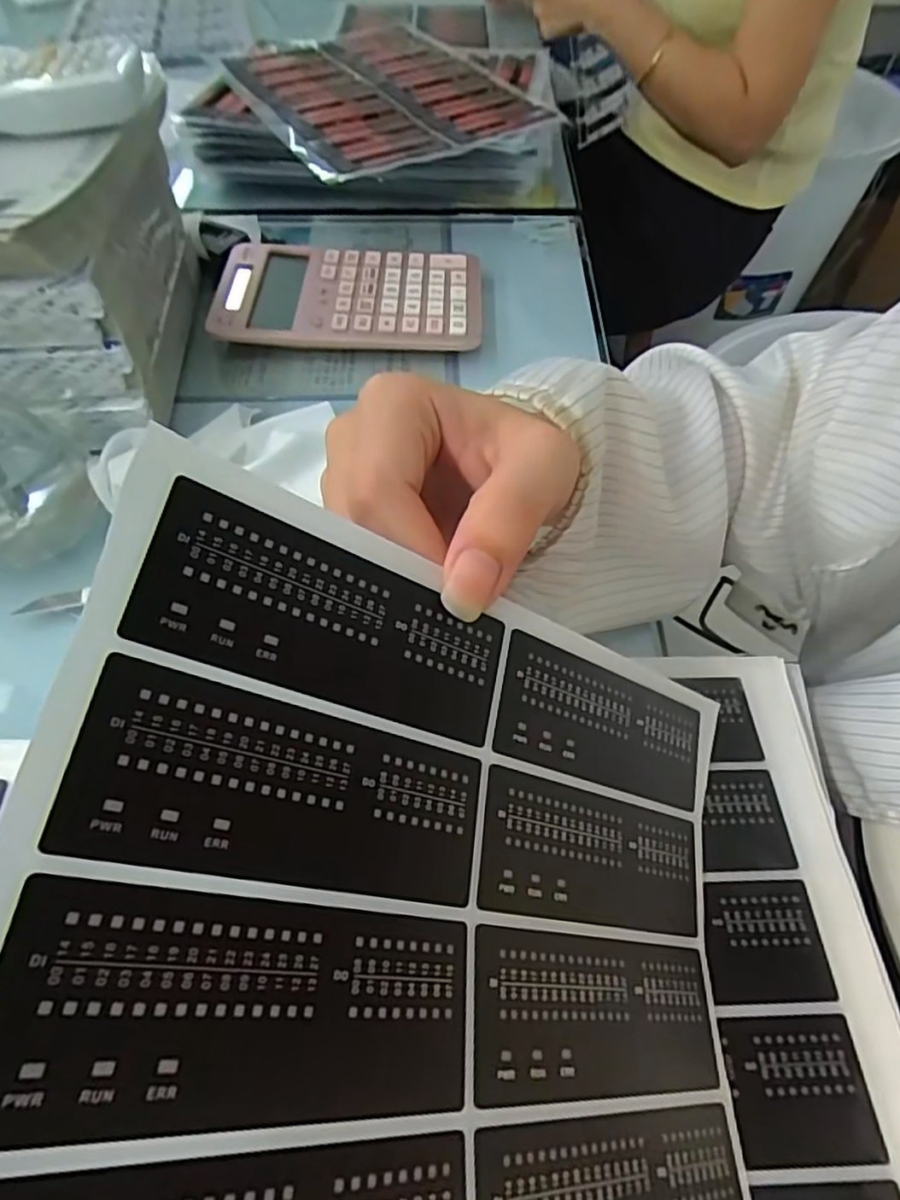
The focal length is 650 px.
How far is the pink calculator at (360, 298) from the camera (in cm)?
45.0
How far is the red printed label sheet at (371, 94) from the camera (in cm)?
54.4
